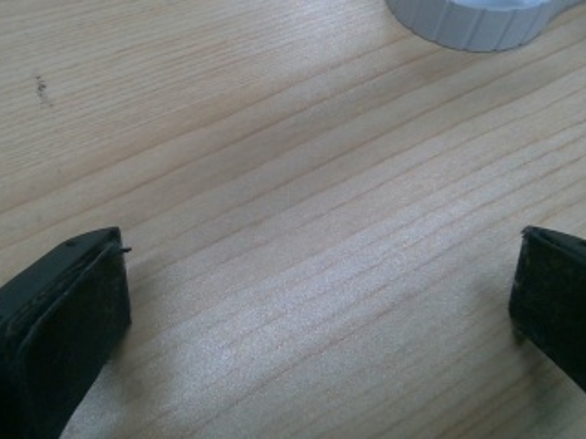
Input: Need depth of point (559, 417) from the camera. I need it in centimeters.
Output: Its depth is about 8.7 centimeters.
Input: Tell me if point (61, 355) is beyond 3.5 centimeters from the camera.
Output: yep
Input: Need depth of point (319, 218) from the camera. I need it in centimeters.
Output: Close to 10.7 centimeters.
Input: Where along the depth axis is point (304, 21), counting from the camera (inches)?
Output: 5.6 inches or so.
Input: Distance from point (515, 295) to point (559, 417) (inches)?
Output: I get 1.0 inches.
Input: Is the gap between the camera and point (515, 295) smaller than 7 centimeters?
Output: nope
